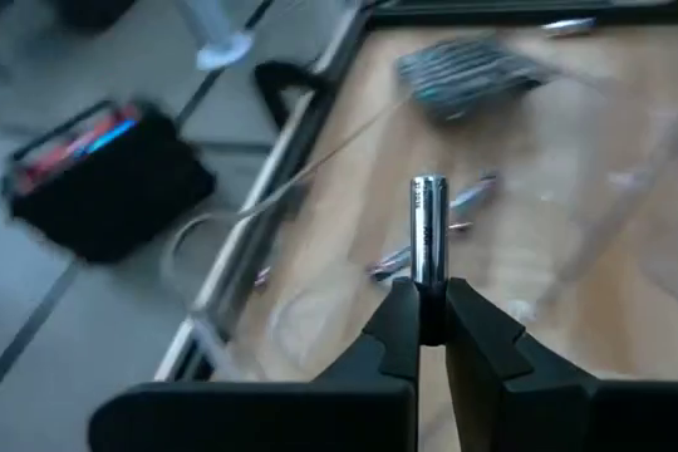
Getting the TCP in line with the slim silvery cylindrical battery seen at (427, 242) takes 0.3 cm to the left and 1.9 cm up.
